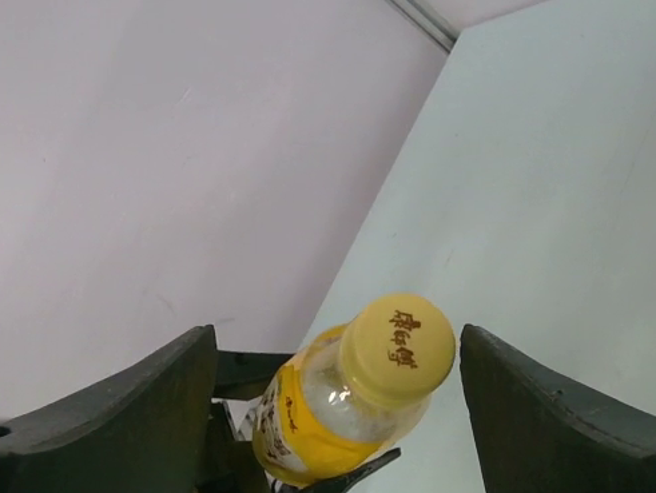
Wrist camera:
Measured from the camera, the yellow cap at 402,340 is 14.8 cm away.
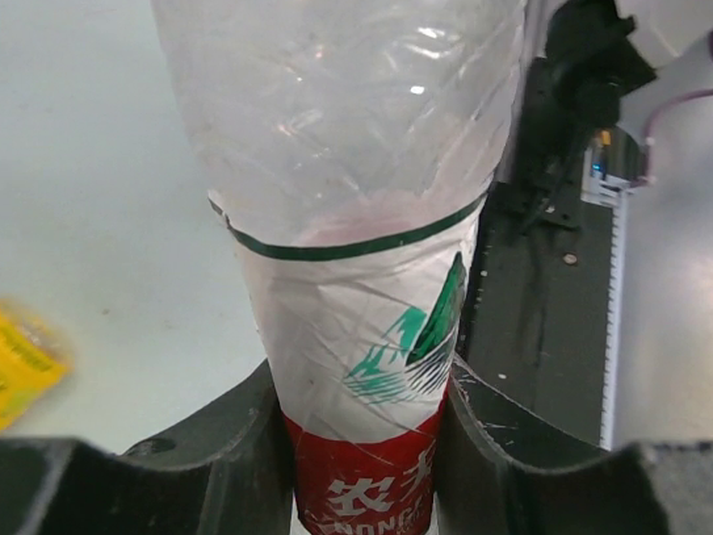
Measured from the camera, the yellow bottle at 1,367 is 31.7 cm away.
